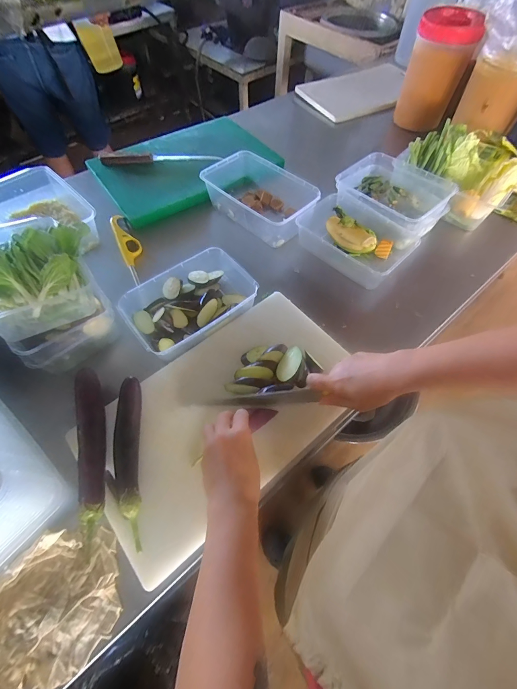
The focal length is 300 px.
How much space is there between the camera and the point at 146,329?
0.541 m

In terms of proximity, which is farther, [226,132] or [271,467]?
[226,132]

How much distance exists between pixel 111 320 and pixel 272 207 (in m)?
0.479

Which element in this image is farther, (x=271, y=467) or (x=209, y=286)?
(x=209, y=286)

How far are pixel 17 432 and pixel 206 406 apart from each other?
0.800 feet

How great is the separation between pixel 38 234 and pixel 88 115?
178.5 centimetres

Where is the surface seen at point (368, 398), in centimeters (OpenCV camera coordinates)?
(14.2, 7.1, 39.4)

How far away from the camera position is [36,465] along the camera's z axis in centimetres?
35.4

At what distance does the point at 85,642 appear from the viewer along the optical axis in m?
0.350

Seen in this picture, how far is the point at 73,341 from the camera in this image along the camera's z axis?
1.615 feet

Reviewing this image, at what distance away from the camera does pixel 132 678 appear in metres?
0.740

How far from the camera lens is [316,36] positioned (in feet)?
4.882

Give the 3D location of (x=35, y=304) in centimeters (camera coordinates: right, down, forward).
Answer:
(-30.2, -5.4, 41.3)

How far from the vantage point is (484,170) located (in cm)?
73.0

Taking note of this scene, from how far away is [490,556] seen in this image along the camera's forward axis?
0.159 metres

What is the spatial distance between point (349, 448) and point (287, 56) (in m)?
2.162

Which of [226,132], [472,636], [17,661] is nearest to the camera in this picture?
[472,636]

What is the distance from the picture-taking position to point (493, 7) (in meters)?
0.725

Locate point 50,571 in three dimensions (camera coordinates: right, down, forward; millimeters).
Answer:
(-261, 284, 381)

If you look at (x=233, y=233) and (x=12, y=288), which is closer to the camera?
(x=12, y=288)

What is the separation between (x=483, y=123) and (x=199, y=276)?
94.2 centimetres

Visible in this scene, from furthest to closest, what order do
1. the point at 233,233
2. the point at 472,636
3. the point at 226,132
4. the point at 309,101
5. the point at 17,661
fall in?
the point at 309,101
the point at 226,132
the point at 233,233
the point at 17,661
the point at 472,636

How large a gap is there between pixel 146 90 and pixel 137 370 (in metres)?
2.524
